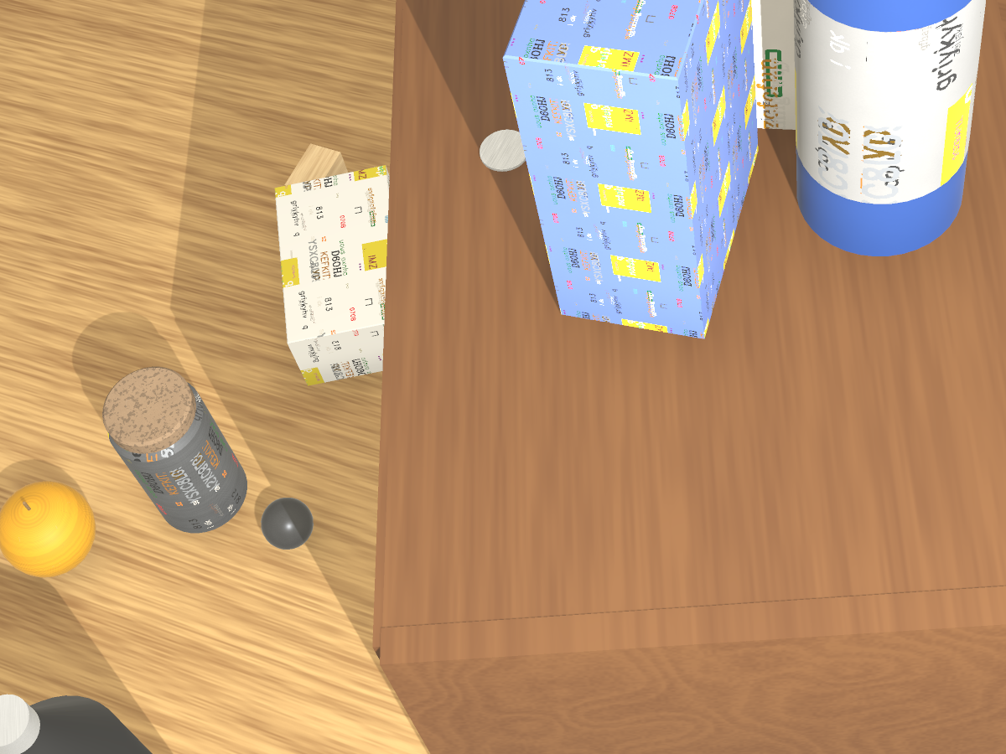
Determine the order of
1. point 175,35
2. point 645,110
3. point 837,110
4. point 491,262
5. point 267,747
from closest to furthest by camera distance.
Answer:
point 645,110, point 837,110, point 491,262, point 267,747, point 175,35

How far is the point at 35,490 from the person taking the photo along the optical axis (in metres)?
1.316

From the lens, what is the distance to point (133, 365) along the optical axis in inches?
56.83

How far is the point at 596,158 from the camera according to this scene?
0.686m

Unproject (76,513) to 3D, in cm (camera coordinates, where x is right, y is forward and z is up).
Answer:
(-32.4, 131.4, -10.4)

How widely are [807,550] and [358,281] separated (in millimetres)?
710

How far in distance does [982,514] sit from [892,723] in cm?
12.4

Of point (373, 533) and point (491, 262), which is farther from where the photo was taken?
point (373, 533)

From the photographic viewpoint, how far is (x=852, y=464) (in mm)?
737

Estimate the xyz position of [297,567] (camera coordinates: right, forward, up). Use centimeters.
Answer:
(-15.7, 132.1, -14.6)

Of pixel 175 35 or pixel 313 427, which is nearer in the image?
pixel 313 427

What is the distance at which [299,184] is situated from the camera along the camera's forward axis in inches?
56.33

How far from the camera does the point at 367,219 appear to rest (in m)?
1.401

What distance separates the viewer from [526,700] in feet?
2.488

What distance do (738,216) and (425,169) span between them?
0.158 metres

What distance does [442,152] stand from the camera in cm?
86.0

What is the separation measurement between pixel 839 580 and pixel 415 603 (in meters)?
0.178
